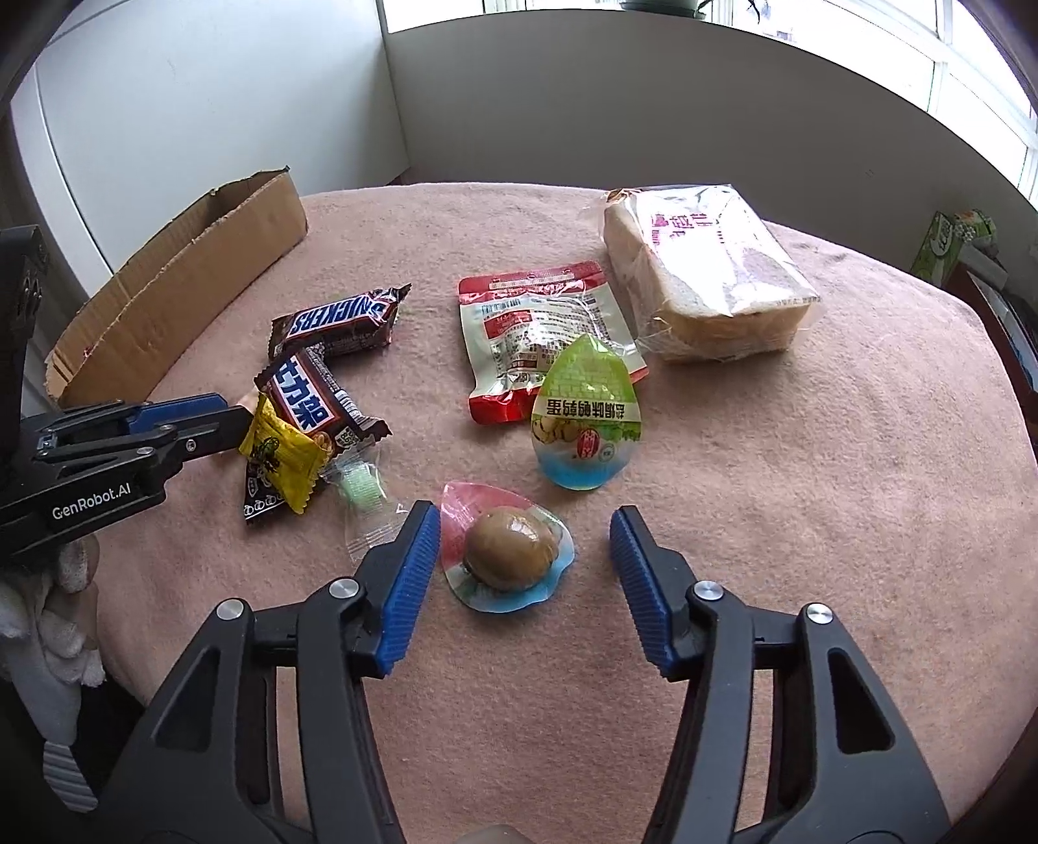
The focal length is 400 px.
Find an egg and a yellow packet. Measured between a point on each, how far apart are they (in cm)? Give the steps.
Egg: at (510, 549), depth: about 11.2 cm
Yellow packet: at (293, 461), depth: about 13.2 cm
Difference in the image plane: about 8.5 cm
Depth difference = 13.2 - 11.2 = 2.0 cm
Straight-line distance = sqrt(difference in the image plane^2 + depth difference^2) = sqrt(8.5^2 + 2.0^2) = 8.7 cm
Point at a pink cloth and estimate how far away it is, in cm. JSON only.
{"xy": [859, 470], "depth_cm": 12.8}
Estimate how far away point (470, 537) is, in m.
0.119
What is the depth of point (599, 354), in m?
0.135
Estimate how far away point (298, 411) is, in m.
0.145
